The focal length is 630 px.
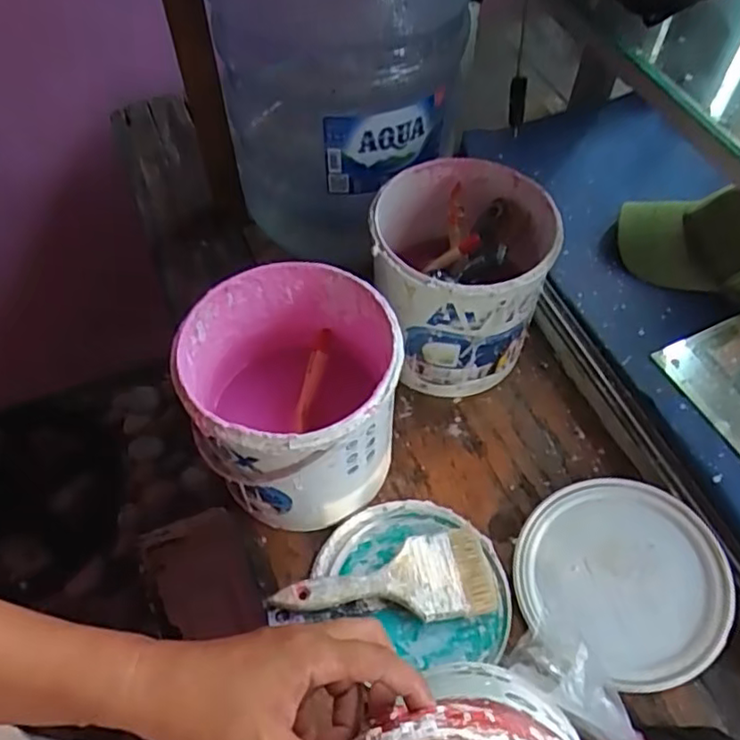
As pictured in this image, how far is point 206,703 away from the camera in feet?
0.990

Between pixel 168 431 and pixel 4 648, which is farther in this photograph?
pixel 168 431

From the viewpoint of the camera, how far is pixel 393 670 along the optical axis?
0.337 m

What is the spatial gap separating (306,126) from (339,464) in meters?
0.362

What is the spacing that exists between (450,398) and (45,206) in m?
1.043

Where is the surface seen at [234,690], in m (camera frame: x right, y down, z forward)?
(-0.065, 0.155, 0.306)

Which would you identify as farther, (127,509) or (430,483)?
(127,509)

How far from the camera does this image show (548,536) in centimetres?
59.4

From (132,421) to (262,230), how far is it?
90.2cm

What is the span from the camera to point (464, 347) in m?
0.620

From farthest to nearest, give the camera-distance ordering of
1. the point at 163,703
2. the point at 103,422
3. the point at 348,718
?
the point at 103,422
the point at 348,718
the point at 163,703

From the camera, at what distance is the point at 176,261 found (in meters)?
0.912

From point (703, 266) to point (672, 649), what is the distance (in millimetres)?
427

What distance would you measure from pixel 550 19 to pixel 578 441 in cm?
64.8

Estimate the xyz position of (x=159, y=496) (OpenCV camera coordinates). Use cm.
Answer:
(-47.4, 28.4, 142.1)

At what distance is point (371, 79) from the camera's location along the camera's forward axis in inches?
22.69

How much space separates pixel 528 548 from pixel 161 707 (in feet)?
1.263

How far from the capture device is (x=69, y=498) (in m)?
1.415

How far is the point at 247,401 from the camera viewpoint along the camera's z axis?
2.025 ft

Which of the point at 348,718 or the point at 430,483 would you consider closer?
the point at 348,718

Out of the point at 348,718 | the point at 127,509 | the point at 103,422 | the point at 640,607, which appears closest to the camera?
the point at 348,718

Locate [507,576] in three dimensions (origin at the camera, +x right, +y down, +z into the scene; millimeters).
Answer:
(130, 194, 595)

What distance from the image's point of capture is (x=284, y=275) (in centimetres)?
55.8
